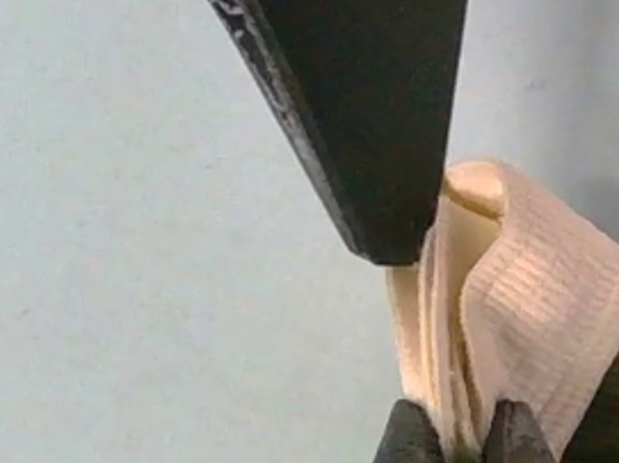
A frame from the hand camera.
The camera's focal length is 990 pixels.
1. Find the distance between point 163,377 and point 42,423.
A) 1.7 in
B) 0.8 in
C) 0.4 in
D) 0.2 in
B
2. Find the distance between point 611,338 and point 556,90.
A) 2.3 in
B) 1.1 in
A
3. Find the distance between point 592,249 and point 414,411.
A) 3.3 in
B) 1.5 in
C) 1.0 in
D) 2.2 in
B
